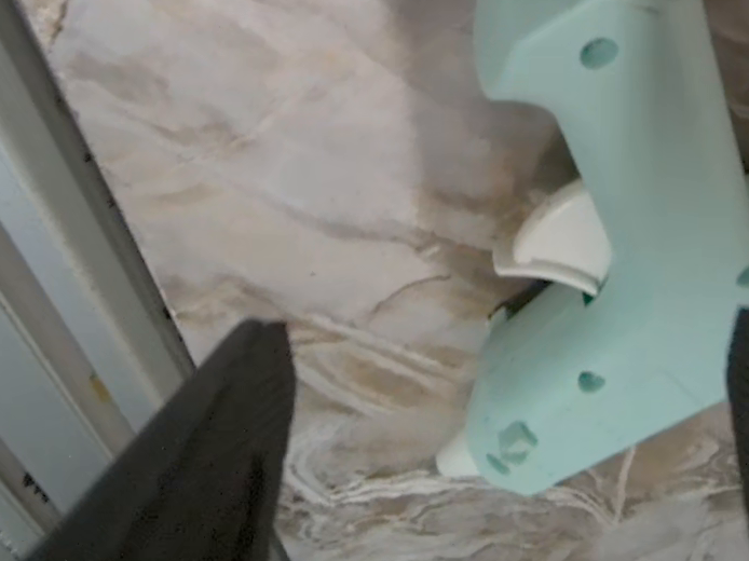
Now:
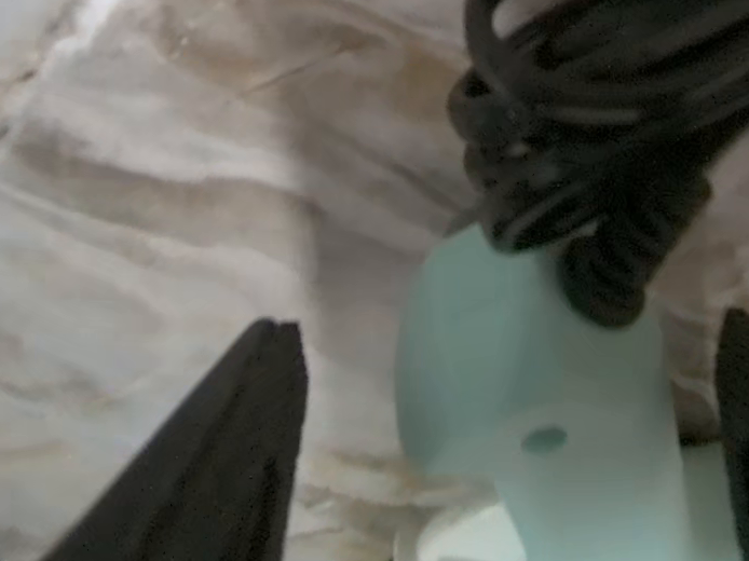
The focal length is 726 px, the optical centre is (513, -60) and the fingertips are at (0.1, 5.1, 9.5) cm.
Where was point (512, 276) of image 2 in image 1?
out of view
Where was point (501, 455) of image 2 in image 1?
[562, 70]
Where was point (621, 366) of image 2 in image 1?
out of view
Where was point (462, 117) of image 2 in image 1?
out of view
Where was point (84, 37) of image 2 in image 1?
out of view
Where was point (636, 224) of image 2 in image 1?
out of view
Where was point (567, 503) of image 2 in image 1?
[627, 129]
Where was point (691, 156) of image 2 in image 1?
out of view
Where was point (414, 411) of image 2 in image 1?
[490, 59]
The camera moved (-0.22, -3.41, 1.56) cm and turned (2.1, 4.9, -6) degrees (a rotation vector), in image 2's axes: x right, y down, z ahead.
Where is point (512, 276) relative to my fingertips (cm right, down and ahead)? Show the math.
Match in image 1: out of view, so can't triangulate
Depth ≈ 8.6 cm
Right of the camera ≈ 0.0 cm
Down from the camera ≈ 3.7 cm
Offset = (right, down, depth) - fingertips = (0.0, 3.7, 8.6) - (0.1, 5.1, 9.5) = (-0.1, -1.4, -0.9) cm
Would the fingertips close on that exact spot? maybe
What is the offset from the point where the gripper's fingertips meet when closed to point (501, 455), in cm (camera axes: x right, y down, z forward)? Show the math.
Match in image 1: (562, 70)
Lens distortion: small
Without the rotation = (562, 70) rotated by (-2.1, -4.9, 6) degrees = (485, 99)
Parallax in y = 99 - 455 = -356 px
Pixels from centre = 99 - (-60) = 159 px
Depth = (focal length · move down - pixels from centre · move ahead) / parallax = (726 · (-3.41) - 159 · 1.56) / (-356) = (-2475.66 - 248.04) / (-356) = -2723.7 / (-356) = 7.7 cm
Right of the camera ≈ -0.1 cm
Down from the camera ≈ 5.1 cm
Offset = (right, down, depth) - fingertips = (-0.1, 5.1, 7.7) - (0.1, 5.1, 9.5) = (-0.2, 0.0, -1.8) cm
Would the fingertips close on that exact spot? yes
